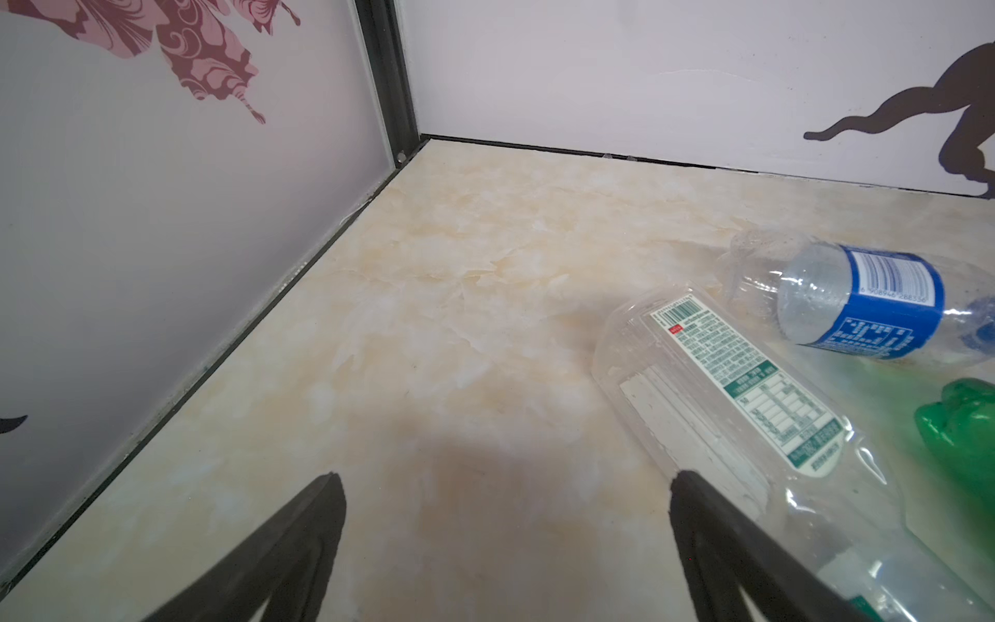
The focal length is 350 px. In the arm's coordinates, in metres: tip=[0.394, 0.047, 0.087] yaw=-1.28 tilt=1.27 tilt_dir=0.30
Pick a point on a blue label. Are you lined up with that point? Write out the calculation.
Blue label: at (889, 318)
Where the gripper would land if lowered straight down: (505, 564)
Gap right in the image ~ 0.197 m
Gap up in the image ~ 0.085 m
Image right, in the arm's axes = (cos(yaw), sin(yaw)) = (cos(-1.28), sin(-1.28)) = (0.287, -0.958)
Image up, in the arm's axes = (-sin(yaw), cos(yaw)) = (0.958, 0.287)
Move = gap right * image right + gap up * image up = 0.197 * (0.287, -0.958) + 0.085 * (0.958, 0.287) = (0.138, -0.164) m
New position = tip + move = (0.394, 0.047) + (0.138, -0.164) = (0.532, -0.117) m
Distance to move = sqrt(0.138**2 + (-0.164)**2) = 0.214 m
Lined up (within 0.02 m)? 0.214 >= 0.02, so no
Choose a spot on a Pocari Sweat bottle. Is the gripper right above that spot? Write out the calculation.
Pocari Sweat bottle: at (858, 301)
Where the gripper would land if lowered straight down: (505, 564)
Gap right in the image ~ 0.183 m
Gap up in the image ~ 0.091 m
Image right, in the arm's axes = (cos(yaw), sin(yaw)) = (cos(-1.28), sin(-1.28)) = (0.287, -0.958)
Image up, in the arm's axes = (-sin(yaw), cos(yaw)) = (0.958, 0.287)
Move = gap right * image right + gap up * image up = 0.183 * (0.287, -0.958) + 0.091 * (0.958, 0.287) = (0.140, -0.149) m
New position = tip + move = (0.394, 0.047) + (0.140, -0.149) = (0.534, -0.102) m
Distance to move = sqrt(0.140**2 + (-0.149)**2) = 0.204 m
Lined up (within 0.02 m)? 0.204 >= 0.02, so no
